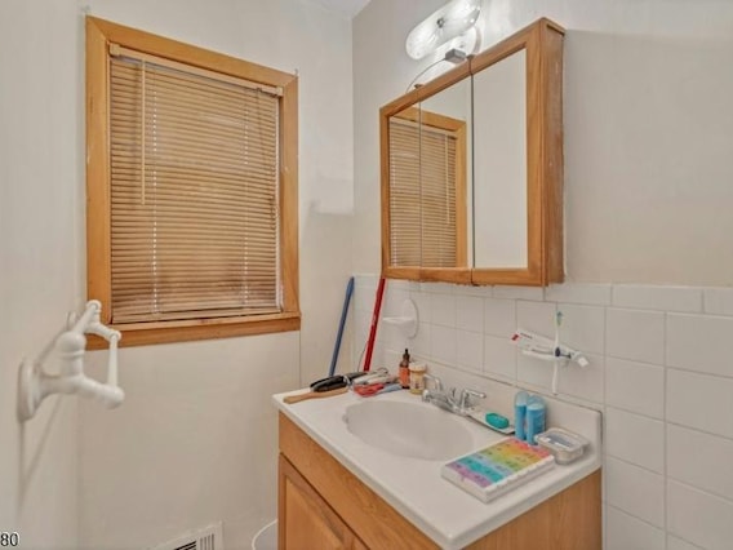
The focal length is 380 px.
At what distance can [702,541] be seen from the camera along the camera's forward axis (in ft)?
2.59

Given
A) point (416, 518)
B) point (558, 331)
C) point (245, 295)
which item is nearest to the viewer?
point (416, 518)

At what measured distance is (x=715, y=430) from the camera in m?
0.77

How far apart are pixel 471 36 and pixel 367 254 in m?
0.93

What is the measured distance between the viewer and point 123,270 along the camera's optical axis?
134 centimetres

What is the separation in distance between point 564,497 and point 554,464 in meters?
0.07

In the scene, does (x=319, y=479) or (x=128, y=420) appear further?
(x=128, y=420)

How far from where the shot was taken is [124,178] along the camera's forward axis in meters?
1.35

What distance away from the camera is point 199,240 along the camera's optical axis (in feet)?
4.82

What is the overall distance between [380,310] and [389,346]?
0.16m

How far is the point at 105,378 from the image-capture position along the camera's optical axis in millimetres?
1319

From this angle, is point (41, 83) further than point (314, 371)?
No

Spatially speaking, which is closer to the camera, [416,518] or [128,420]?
[416,518]

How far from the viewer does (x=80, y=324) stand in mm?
766

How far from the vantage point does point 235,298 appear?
156cm

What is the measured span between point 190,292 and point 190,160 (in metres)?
0.51

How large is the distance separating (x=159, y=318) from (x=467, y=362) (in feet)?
3.70

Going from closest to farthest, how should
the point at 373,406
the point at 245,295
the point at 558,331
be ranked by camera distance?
the point at 558,331 → the point at 373,406 → the point at 245,295

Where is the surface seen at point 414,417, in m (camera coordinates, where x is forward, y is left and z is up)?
(1.29, -0.16, -0.48)

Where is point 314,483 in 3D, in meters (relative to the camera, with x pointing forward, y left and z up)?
(1.13, 0.16, -0.62)

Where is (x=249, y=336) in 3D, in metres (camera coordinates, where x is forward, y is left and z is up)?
(1.58, 0.49, -0.26)

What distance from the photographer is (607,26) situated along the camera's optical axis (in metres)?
0.92

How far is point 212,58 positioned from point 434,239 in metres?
1.11
